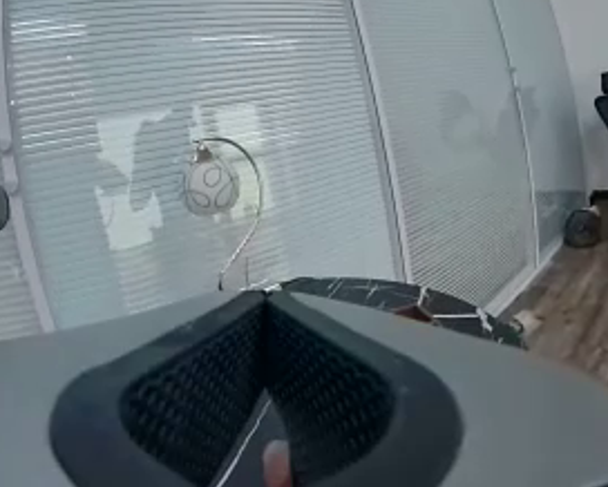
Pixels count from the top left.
| farther from lens, the surface at [173, 106] or the surface at [425, 14] | surface at [425, 14] |
| the surface at [115, 103] depth value (cm) | 69.9 |
| the surface at [568, 164] distance from viewpoint (cm) | 198.8 |
